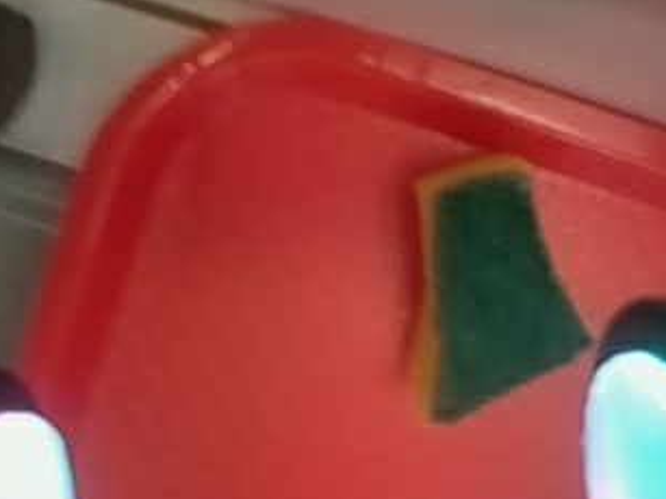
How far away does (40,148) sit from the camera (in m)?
0.195

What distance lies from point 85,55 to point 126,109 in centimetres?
2.7

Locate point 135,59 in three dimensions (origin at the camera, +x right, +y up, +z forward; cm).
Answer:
(-5.3, 5.0, 18.7)

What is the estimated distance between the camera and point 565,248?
19.1 cm

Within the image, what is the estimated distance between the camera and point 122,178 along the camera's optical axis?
0.182 metres

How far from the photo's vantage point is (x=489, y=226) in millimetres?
184

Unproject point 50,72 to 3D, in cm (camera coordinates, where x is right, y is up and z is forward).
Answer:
(-7.7, 4.8, 19.1)

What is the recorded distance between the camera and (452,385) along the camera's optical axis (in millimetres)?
187

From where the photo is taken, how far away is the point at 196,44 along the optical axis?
0.177 m

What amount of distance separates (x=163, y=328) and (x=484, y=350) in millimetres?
85

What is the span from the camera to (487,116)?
0.180 metres

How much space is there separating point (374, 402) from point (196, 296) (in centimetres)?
5.6

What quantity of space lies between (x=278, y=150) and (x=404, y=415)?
0.079 meters

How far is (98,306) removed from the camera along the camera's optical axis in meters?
0.192

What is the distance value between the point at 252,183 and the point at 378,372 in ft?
0.199

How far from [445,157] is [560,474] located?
0.093 metres

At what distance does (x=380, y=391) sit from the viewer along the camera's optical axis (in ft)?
0.648

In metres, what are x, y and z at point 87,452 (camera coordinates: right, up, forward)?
(-0.067, -0.056, 0.201)
